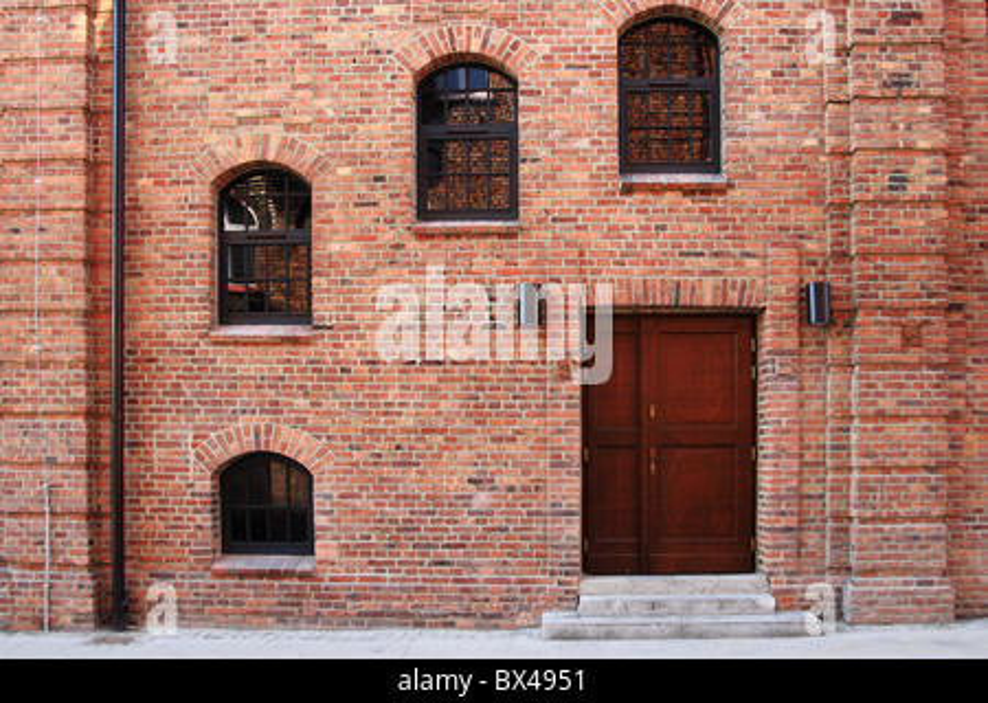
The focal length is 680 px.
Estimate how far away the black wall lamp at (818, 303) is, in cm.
605.9
